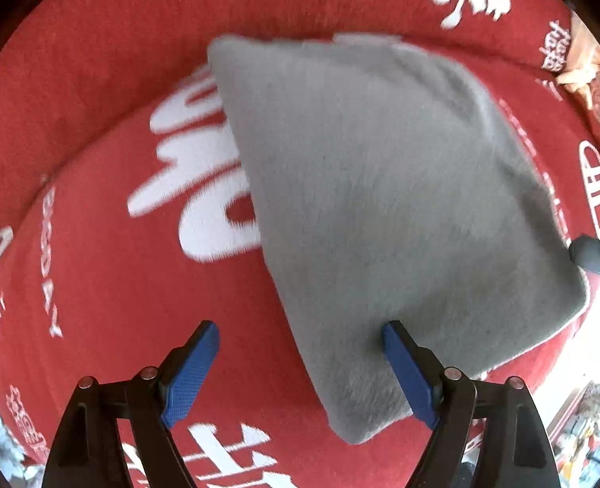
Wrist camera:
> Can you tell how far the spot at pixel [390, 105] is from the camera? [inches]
6.1 in.
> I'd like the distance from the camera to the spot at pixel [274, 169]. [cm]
Depth: 14.7 cm.
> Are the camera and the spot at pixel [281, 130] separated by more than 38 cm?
no
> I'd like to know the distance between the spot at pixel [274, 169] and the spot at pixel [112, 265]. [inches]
They're about 6.7 in apart.
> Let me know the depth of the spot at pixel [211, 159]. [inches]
Around 7.2 in.
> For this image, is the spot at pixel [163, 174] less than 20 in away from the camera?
yes
